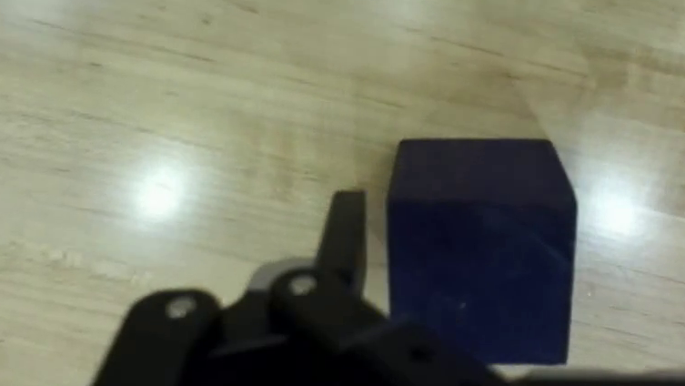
Operator: For this image, is the dark blue cube located at column 481, row 270 less than 300mm away from the camera?
Robot: Yes.
Operator: When you look at this picture and think about how far things are from the camera, which would you say is nearer, the spot at pixel column 130, row 276 or the spot at pixel column 428, row 174?
Robot: spot at pixel column 428, row 174
Operator: Find the distance between the spot at pixel column 599, row 12 and the camera. Measure in mm. Digits only.
Robot: 193
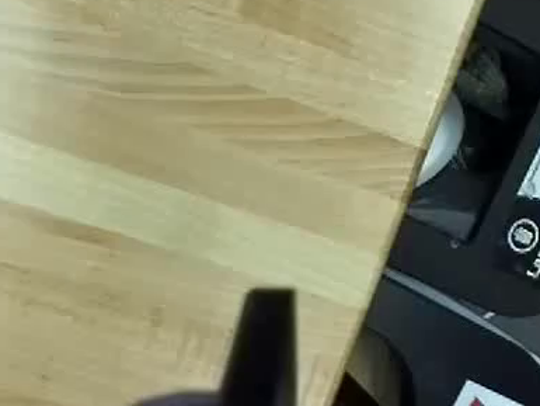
Operator: For this image, is the spot at pixel column 9, row 70 less than 180mm away from the camera?
Robot: No.
Operator: When you look at this picture and think about how far things are from the camera, which would you say is nearer, the spot at pixel column 382, row 357 or the spot at pixel column 216, row 162?
Robot: spot at pixel column 216, row 162
Operator: Find the distance between the spot at pixel column 459, row 129 and the camera. Measure in mm. Digits only.
Robot: 998
